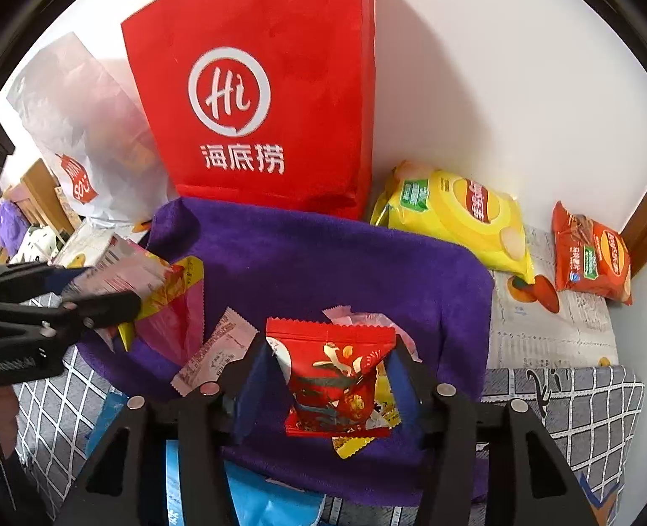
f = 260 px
What's the z-distance of the spot at column 166, row 128 from the camera, in mm?
Answer: It's roughly 207 mm from the lens.
How far into the scene is the spot at column 549, row 299, counting from the camera, in mm?
Answer: The camera is 210 mm from the spot at column 549, row 299.
The spot at column 111, row 198 is it farther from camera than the spot at column 401, row 480? Return a boolean.
Answer: True
Where along the depth axis is the spot at column 270, row 481, counting from the camera, in mm?
Answer: It's about 98 mm away.
Depth of the spot at column 318, row 130 from the viewer, in mm?
Answer: I'd say 178 mm.
What's the z-distance of the spot at column 169, row 261 from the camera, in mm?
Answer: The camera is 251 mm from the spot at column 169, row 261.
Can you estimate how far the spot at column 401, row 480 is from the spot at column 166, row 128, in mm?
Answer: ~360 mm
Roughly how far is the spot at column 111, row 198 from the spot at column 270, row 481 in the actual scene, in mm?
Answer: approx 355 mm
